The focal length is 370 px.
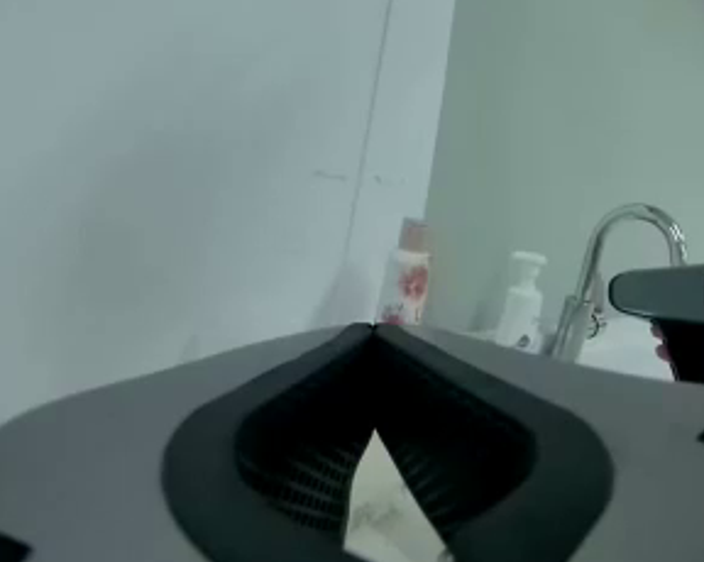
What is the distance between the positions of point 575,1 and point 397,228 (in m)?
0.702

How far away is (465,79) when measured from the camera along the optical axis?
0.560m

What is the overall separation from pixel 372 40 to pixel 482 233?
15.97 inches

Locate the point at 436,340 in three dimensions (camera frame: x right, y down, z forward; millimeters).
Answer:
(23, 17, 107)

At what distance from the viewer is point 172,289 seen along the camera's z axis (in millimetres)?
407

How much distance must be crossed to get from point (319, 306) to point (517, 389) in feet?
1.259

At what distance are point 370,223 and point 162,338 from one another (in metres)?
0.277

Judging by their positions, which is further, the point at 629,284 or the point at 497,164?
the point at 497,164

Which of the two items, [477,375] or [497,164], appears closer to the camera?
[477,375]

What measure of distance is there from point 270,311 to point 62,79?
357mm

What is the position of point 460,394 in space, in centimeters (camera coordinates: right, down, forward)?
(2.3, 2.5, 8.2)

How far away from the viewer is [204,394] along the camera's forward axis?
0.265 feet

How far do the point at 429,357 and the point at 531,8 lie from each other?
791 mm

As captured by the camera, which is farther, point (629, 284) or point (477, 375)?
point (629, 284)

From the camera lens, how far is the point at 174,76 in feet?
1.113

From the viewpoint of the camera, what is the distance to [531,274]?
17.73 inches

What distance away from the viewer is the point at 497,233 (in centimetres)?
66.3

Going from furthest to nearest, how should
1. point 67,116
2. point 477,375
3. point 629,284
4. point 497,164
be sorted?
point 497,164 > point 67,116 > point 629,284 > point 477,375

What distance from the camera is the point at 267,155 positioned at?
0.391 metres

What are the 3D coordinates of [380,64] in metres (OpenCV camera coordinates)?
(0.033, -0.258, 0.390)

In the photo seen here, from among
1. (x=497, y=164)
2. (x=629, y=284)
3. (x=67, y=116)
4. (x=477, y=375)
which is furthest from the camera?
(x=497, y=164)

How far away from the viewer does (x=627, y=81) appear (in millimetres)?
668

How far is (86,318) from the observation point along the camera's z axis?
392mm
